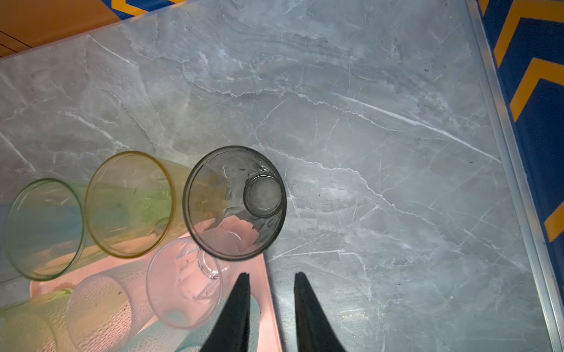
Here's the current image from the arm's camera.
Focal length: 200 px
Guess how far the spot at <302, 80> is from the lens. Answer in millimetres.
Its depth is about 299 millimetres.
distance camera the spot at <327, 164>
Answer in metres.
0.284 metres from the camera.
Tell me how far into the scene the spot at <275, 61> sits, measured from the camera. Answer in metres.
It's roughly 0.307 metres from the lens.
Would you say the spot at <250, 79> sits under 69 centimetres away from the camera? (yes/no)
Yes
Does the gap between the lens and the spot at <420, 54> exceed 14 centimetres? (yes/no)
Yes
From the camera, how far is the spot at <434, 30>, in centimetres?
It's about 28.0 centimetres away.
